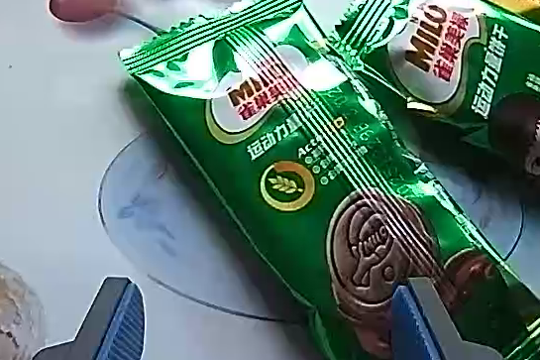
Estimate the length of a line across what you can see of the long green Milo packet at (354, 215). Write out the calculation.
Physical span: about 4.4 cm
Edges: (270, 270), (428, 168)
Span in the image = sqrt((428 - 270)^2 + (270 - 168)^2) = 188 px
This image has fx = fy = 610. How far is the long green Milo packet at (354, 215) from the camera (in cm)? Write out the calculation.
Depth = focal length * physical span / span in the image = 610 * 4.4 / 188 = 14.3 cm
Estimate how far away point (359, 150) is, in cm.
14.1
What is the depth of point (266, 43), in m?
0.16
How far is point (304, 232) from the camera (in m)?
0.13
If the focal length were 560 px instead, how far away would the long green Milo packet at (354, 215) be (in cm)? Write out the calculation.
Depth = focal length * physical span / span in the image = 560 * 4.4 / 188 = 13.1 cm
